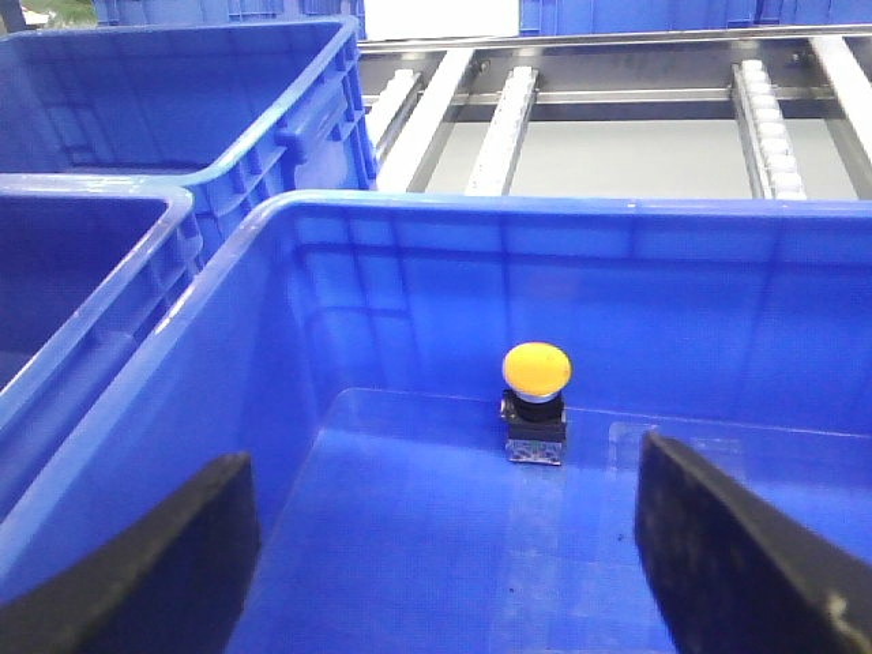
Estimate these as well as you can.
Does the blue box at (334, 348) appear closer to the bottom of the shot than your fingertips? no
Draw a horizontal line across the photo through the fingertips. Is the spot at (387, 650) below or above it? below
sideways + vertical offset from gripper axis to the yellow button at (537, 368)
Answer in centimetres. right 5.5 centimetres, then down 8.5 centimetres
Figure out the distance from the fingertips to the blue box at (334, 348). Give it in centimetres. 32.9 centimetres
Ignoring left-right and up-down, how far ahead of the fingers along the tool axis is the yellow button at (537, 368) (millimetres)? 230 millimetres
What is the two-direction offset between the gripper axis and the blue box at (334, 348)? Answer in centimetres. left 6.7 centimetres, then down 10.4 centimetres
